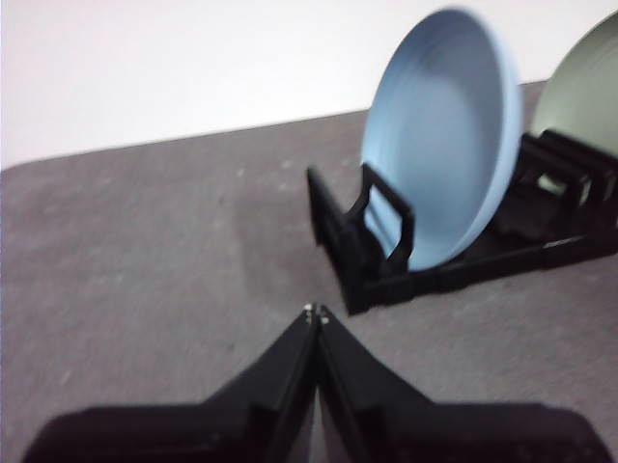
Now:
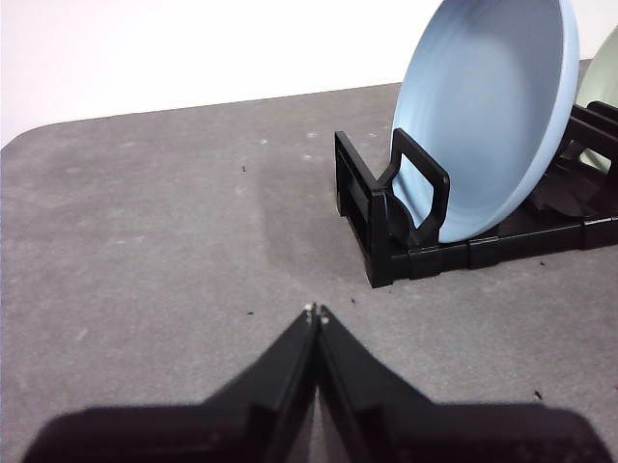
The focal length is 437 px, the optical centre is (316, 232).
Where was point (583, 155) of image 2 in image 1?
[540, 180]
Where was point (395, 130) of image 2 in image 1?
[363, 164]
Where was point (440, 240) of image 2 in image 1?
[410, 269]
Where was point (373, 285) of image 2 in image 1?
[349, 314]
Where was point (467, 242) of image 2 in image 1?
[435, 269]
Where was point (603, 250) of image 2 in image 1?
[562, 269]
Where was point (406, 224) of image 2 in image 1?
[377, 254]
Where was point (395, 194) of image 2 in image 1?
[366, 224]
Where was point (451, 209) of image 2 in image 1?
[420, 237]
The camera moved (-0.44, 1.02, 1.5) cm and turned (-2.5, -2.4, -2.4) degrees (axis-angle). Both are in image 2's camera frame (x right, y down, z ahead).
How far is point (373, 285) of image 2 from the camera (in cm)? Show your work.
In image 1: (349, 314)
Lens distortion: small
Without the rotation = (349, 314) rotated by (2.5, 2.4, 2.4) degrees = (364, 296)
Shift in y = 296 − 285 = 11 px
Pixels from centre = 296 − 232 = 64 px
Depth = (focal length × move down − pixels from centre × move ahead) ÷ shift = (437 × 1.02 − 64 × 1.5) ÷ 11 = (445.74 − 96) ÷ 11 = 349.74 ÷ 11 = 31.8 cm
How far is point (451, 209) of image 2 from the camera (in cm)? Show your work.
In image 1: (420, 237)
Lens distortion: small
Without the rotation = (420, 237) rotated by (2.5, 2.4, 2.4) degrees = (440, 223)
Shift in y = 223 − 209 = 14 px
Pixels from centre = 223 − 232 = -9 px
Depth = (focal length × move down − pixels from centre × move ahead) ÷ shift = (437 × 1.02 − (-9) × 1.5) ÷ 14 = (445.74 − (-13.5)) ÷ 14 = 459.24 ÷ 14 = 32.8 cm
